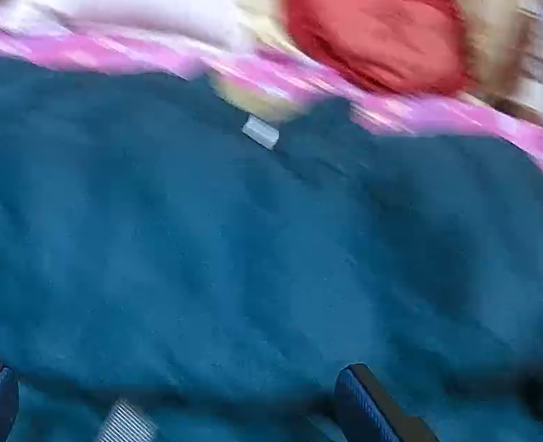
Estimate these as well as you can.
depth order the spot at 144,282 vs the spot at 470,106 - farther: the spot at 470,106
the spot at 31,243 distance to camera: 15.6 cm
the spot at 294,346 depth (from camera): 15.5 cm
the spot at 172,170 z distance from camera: 19.1 cm
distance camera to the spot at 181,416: 15.0 cm
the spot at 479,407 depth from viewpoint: 16.6 cm
